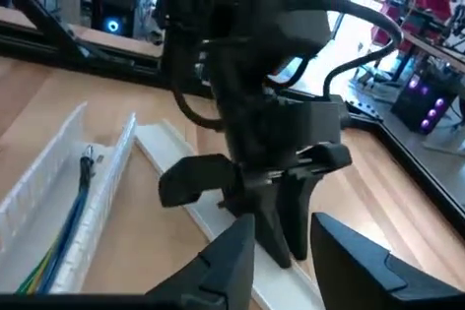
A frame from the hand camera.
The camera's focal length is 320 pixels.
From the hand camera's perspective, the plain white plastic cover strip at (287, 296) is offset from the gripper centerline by twelve centimetres down.
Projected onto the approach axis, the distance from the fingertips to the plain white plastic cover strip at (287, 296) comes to eleven centimetres.
